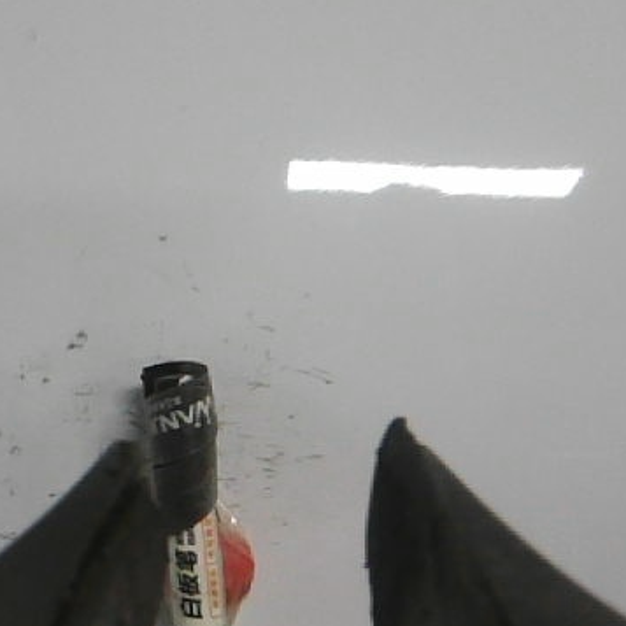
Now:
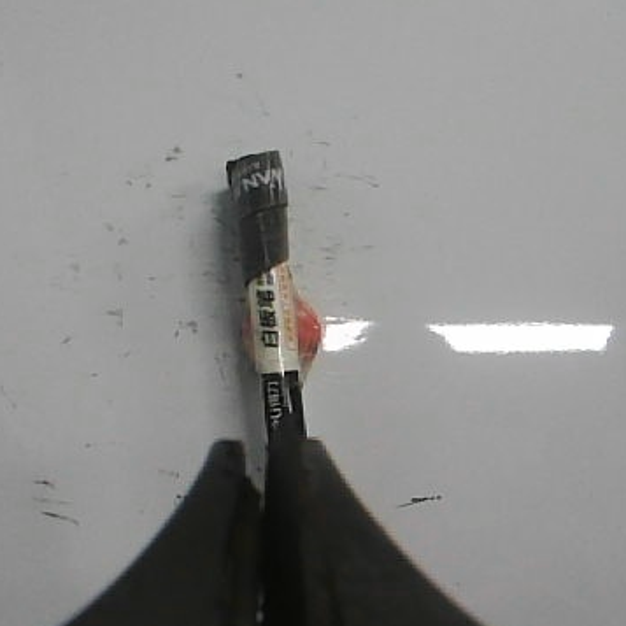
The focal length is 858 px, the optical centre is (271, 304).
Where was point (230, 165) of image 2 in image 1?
[147, 379]
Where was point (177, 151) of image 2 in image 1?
[83, 337]
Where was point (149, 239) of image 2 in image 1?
[48, 447]
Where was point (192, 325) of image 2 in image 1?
hidden
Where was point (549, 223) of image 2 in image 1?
[533, 425]
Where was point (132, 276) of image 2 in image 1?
[27, 491]
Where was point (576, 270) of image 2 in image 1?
[558, 482]
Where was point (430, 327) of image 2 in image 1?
hidden
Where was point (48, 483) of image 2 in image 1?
out of view
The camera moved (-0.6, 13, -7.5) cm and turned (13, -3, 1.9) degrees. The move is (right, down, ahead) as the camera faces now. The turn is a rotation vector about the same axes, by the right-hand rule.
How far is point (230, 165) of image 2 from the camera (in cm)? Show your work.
In image 1: (147, 379)
Lens distortion: small
With the camera's turn undone = (147, 379) rotated by (-13, 3, -1.9) degrees = (194, 585)
Shift in y = 585 - 165 = 420 px
Pixels from centre = 585 - 304 = 281 px
Depth = (focal length · move down - pixels from centre · move ahead) / shift = (858 · 13 - 281 · (-7.5)) / 420 = (11154 - (-2107.5)) / 420 = 13261.5 / 420 = 31.6 cm
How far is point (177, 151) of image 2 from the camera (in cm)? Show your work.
In image 1: (83, 337)
Lens distortion: small
With the camera's turn undone = (83, 337) rotated by (-13, 3, -1.9) degrees = (128, 542)
Shift in y = 542 - 151 = 391 px
Pixels from centre = 542 - 304 = 238 px
Depth = (focal length · move down - pixels from centre · move ahead) / shift = (858 · 13 - 238 · (-7.5)) / 391 = (11154 - (-1785)) / 391 = 12939 / 391 = 33.1 cm
